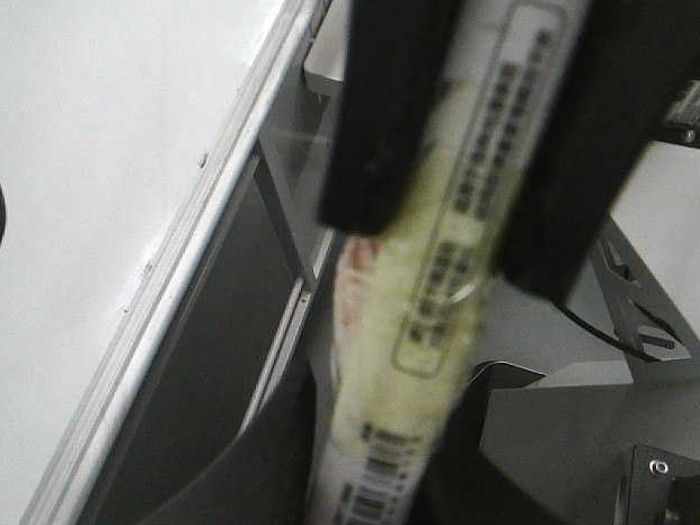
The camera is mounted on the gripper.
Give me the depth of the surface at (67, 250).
The camera is 0.250 m from the surface at (67, 250).
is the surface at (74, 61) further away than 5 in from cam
yes
